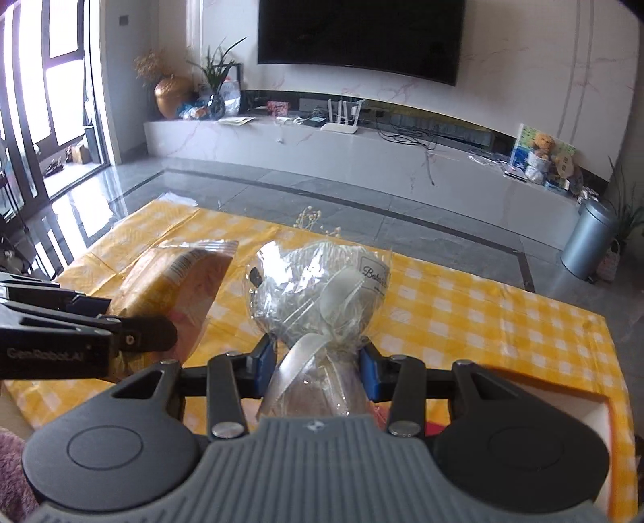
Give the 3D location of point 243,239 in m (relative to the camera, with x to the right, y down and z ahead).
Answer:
(-0.145, -0.063, 0.572)

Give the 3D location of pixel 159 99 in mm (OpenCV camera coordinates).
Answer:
(-1201, -1307, 1783)

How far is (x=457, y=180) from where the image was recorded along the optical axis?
1.439 meters

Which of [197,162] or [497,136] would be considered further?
[197,162]

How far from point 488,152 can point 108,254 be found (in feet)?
6.174

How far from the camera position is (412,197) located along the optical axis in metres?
1.603

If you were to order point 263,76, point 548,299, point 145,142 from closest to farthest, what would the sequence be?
point 548,299 → point 263,76 → point 145,142

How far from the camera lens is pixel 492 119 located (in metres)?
1.349

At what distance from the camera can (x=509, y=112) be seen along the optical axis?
1273 millimetres

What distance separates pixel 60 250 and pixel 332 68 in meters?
1.909

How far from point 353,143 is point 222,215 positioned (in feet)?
3.767

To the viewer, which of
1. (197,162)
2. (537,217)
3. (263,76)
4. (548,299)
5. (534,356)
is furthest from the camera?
(197,162)

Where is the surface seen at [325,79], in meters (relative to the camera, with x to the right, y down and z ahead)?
(0.047, -1.190, 1.591)

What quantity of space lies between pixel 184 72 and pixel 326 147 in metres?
1.411

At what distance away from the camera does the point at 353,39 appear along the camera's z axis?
1.291 metres

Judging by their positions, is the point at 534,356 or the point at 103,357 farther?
the point at 534,356

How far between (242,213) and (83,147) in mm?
2272

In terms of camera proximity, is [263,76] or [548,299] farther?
[263,76]

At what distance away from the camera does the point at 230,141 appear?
181.9 centimetres

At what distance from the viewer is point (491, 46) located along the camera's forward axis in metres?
1.078

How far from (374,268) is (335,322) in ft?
0.106

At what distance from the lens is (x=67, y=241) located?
4.233ft

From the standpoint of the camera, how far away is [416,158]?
1463 mm
